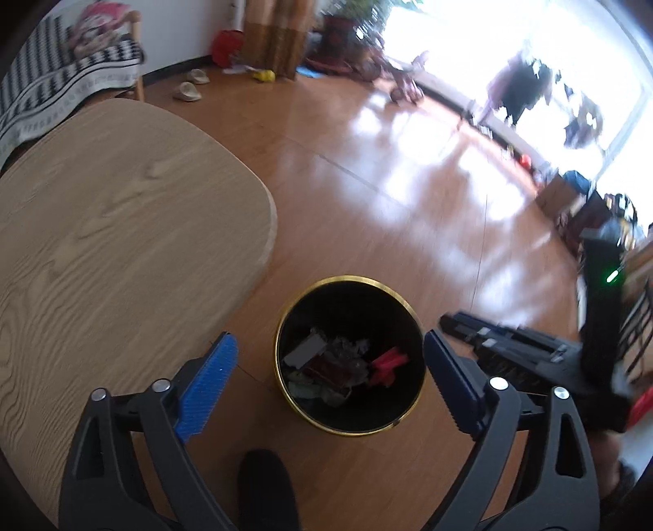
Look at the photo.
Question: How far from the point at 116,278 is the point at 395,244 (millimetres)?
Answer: about 803 mm

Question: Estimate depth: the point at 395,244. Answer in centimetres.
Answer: about 83 cm

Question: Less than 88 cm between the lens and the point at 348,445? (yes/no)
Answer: yes

